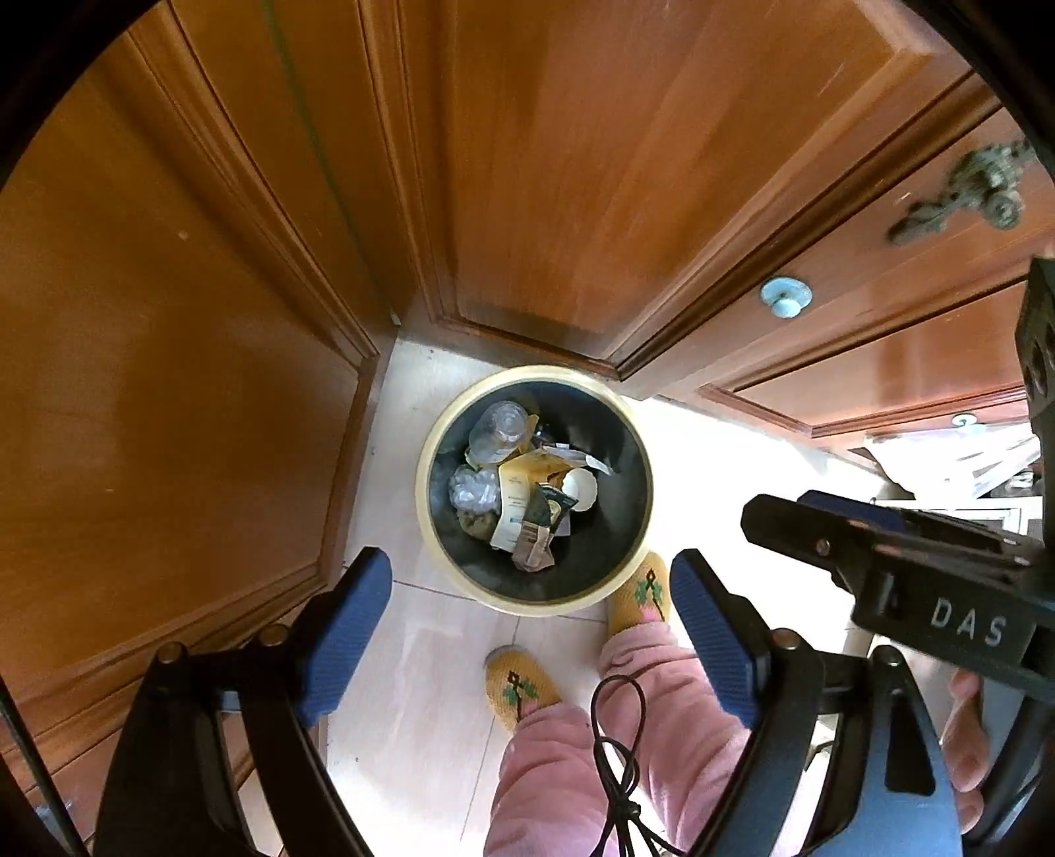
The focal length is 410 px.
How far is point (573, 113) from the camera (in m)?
0.149
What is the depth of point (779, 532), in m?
0.107
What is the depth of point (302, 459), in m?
0.347
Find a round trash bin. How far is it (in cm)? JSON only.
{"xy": [580, 412], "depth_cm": 44.3}
